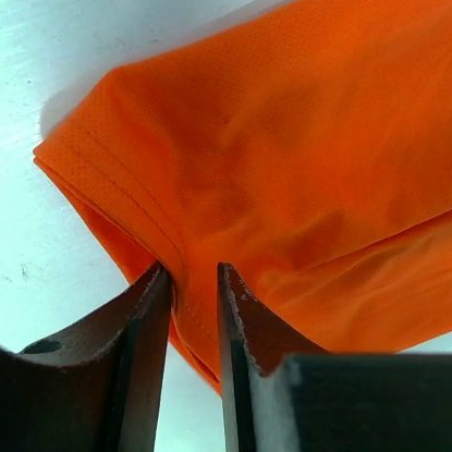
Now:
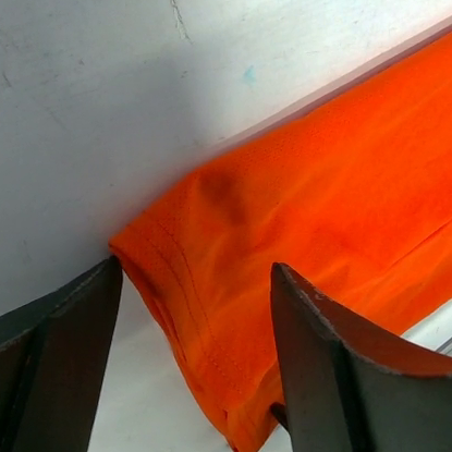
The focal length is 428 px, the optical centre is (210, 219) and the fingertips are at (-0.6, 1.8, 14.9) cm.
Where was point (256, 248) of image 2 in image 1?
[213, 176]
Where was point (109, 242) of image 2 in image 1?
[35, 155]
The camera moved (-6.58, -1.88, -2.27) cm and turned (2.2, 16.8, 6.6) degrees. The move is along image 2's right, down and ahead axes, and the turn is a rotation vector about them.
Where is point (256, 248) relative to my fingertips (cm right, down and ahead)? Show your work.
Same point in image 1: (213, 176)
Lens distortion: small
Without the rotation = (213, 176) rotated by (-2.2, -16.8, -6.6) degrees = (80, 199)
Disparity in x = 80 - 256 = -176 px
Pixels from centre = 80 - 210 = -130 px
Depth = (focal length * move right - pixels from centre * move ahead) / disparity = (428 * (-6.58) - (-130) * (-2.27)) / (-176) = (-2816.24 - 295.1) / (-176) = -3111.34 / (-176) = 17.7 cm
Right of the camera = (x - centre x) * depth / focal length = (256 - 210) * 17.7 / 428 = 1.9 cm
Down from the camera = (y - centre y) * depth / focal length = (248 - 219) * 17.7 / 428 = 1.2 cm
From the fingertips = (right, down, depth) - fingertips = (1.9, 1.2, 17.7) - (-0.6, 1.8, 14.9) = (2.5, -0.6, 2.8) cm
Would the fingertips close on that exact spot? no
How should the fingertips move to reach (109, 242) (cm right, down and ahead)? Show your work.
Same point in image 1: (35, 155)
Lens distortion: small
Without the rotation = (35, 155) rotated by (-2.2, -16.8, -6.6) degrees = (-143, 194)
Disparity in x = -143 - 109 = -252 px
Pixels from centre = -143 - 210 = -353 px
Depth = (focal length * move right - pixels from centre * move ahead) / disparity = (428 * (-6.58) - (-353) * (-2.27)) / (-252) = (-2816.24 - 801.31) / (-252) = -3617.55 / (-252) = 14.4 cm
Right of the camera = (x - centre x) * depth / focal length = (109 - 210) * 14.4 / 428 = -3.4 cm
Down from the camera = (y - centre y) * depth / focal length = (242 - 219) * 14.4 / 428 = 0.8 cm
From the fingertips = (right, down, depth) - fingertips = (-3.4, 0.8, 14.4) - (-0.6, 1.8, 14.9) = (-2.8, -1.0, -0.5) cm
Would the fingertips close on that exact spot? maybe
